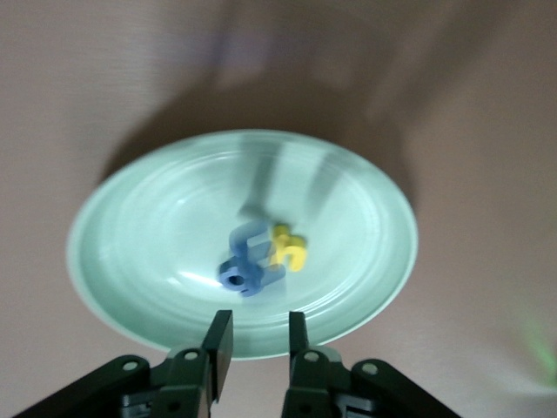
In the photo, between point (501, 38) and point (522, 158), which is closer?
point (501, 38)

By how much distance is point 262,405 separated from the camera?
0.411m

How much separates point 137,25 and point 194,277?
0.155 meters

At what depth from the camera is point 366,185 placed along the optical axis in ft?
0.594

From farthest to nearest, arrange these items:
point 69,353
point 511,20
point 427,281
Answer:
point 69,353
point 427,281
point 511,20

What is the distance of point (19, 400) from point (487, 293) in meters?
0.462

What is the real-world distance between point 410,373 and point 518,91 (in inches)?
12.98

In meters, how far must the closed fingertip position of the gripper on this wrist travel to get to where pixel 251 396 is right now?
0.273

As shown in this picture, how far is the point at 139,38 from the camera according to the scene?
5.35 inches

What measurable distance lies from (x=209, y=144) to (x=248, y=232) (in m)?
0.066

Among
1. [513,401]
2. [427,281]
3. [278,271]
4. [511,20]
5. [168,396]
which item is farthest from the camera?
[513,401]

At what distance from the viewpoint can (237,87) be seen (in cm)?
15.2

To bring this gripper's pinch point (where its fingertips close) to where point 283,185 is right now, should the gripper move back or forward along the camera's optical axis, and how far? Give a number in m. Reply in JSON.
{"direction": "forward", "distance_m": 0.022}

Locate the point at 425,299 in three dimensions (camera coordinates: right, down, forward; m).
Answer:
(0.122, 0.073, 0.285)

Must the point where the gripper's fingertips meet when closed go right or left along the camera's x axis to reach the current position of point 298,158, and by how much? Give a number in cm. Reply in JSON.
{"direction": "right", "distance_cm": 1.9}

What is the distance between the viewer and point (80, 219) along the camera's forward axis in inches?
6.27

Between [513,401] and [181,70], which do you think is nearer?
[181,70]

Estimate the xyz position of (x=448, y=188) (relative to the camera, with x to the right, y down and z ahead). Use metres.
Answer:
(0.102, -0.015, 0.204)

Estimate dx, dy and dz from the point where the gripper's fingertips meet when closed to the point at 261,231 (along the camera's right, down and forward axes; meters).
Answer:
(-0.002, -0.051, 0.042)

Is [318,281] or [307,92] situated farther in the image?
[318,281]

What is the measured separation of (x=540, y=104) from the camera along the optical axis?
17.2 cm

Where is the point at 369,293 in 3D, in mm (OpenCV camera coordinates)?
(63, 58, 242)

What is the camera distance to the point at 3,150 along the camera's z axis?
0.532 feet

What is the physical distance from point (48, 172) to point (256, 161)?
0.108m

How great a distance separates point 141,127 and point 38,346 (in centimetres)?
23.6

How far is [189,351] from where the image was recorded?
0.405 ft

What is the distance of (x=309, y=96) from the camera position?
0.158 m
